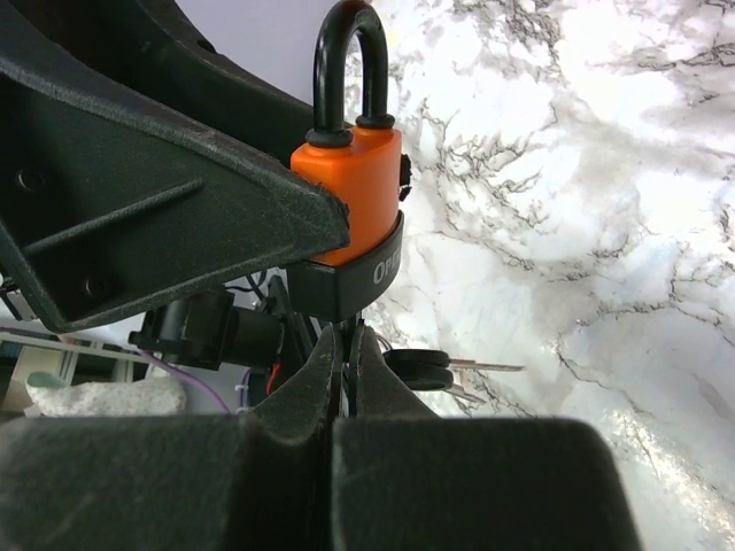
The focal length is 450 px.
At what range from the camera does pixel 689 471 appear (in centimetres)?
17.9

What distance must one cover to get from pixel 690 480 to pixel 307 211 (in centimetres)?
18.8

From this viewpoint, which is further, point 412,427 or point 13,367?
point 13,367

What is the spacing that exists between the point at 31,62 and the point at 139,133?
2.5cm

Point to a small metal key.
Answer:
(350, 325)

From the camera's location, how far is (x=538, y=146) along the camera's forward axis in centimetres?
28.7

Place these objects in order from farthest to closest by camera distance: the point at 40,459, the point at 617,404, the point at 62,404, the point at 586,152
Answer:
the point at 62,404, the point at 586,152, the point at 617,404, the point at 40,459

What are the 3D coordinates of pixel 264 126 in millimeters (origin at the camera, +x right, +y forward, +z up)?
(-34, 144, 48)

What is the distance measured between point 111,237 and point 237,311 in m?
0.368

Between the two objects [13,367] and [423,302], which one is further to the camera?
[13,367]

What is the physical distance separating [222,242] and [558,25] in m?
0.298

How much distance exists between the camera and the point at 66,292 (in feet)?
0.376

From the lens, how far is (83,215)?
11.2 centimetres

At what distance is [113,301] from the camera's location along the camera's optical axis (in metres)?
0.118

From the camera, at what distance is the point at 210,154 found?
9.7 cm

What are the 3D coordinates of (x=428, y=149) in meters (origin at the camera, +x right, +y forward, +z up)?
(0.050, 0.384, 0.109)

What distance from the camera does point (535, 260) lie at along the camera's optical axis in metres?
0.266

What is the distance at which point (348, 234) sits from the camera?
0.327 ft
